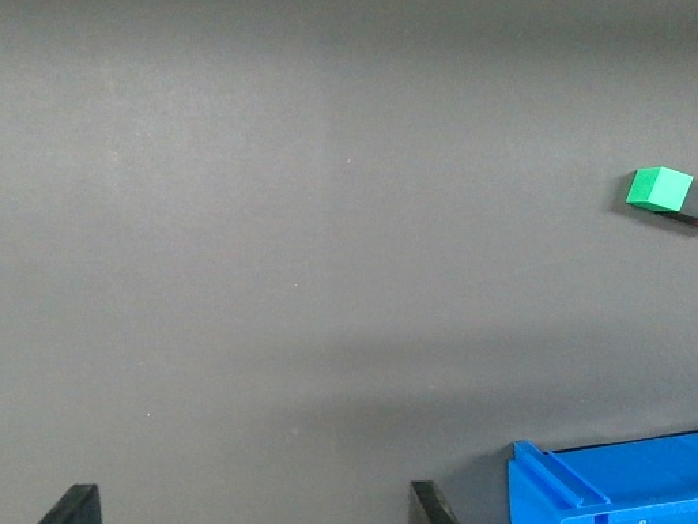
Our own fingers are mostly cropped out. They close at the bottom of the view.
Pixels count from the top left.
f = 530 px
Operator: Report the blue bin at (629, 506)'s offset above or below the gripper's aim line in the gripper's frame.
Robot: 0.124 metres down
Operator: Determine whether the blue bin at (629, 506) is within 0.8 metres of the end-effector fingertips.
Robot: Yes
